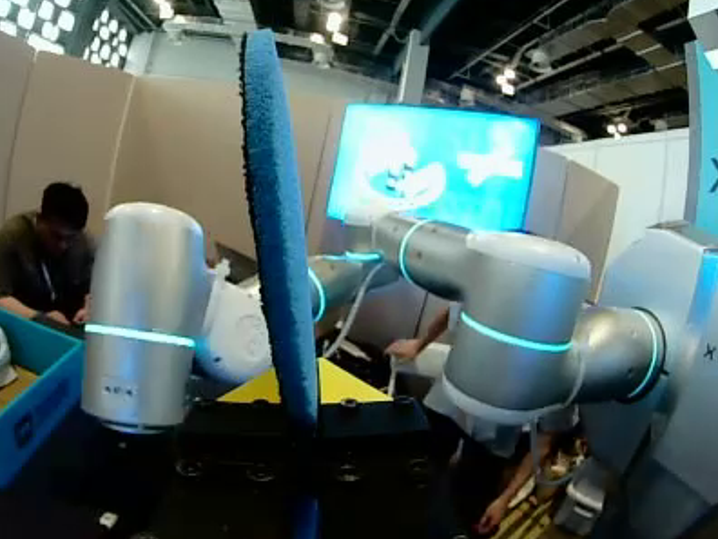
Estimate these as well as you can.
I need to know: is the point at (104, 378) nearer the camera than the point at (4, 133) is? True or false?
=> True.
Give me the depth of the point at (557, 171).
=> Approximately 2.20 m.
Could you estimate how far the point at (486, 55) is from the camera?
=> Approximately 5.85 m.
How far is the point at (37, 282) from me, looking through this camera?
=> Approximately 1.15 m.
